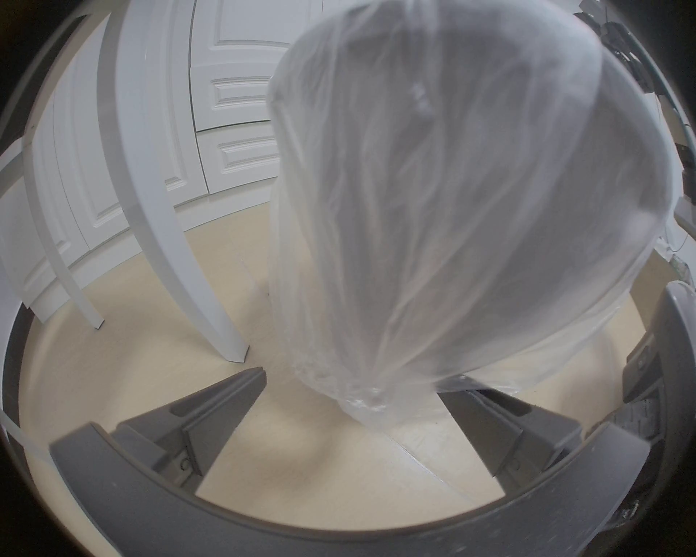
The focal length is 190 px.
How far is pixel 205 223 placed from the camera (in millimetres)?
491

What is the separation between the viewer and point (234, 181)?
1.582 feet

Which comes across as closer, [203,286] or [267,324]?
[203,286]

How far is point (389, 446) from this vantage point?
5.59 inches

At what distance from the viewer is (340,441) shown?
0.146 metres

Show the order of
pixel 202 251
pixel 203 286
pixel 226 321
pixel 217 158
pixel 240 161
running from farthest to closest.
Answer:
pixel 240 161 → pixel 217 158 → pixel 202 251 → pixel 226 321 → pixel 203 286

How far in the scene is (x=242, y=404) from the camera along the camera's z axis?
69 millimetres

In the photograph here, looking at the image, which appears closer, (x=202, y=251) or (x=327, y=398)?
(x=327, y=398)

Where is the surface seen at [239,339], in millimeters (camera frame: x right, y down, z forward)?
(-123, 70, 193)

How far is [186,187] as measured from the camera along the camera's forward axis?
0.391 metres

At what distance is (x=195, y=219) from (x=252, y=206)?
7.43 inches

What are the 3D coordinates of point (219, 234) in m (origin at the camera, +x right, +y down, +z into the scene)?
(-0.335, -0.120, 0.434)

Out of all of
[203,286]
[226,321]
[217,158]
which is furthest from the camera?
[217,158]

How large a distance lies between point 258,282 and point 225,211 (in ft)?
1.282

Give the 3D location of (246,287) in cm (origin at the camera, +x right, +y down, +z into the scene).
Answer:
(-16.9, 1.4, 29.6)

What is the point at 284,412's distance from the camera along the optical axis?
16.2 cm

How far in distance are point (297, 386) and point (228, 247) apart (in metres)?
0.351

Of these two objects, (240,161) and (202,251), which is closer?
(202,251)

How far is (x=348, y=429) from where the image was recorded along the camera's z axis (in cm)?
15.5

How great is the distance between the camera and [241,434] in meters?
0.139

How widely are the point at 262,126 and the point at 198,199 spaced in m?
0.289

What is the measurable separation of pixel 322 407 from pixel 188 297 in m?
0.162

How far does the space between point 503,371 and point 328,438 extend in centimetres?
24.1
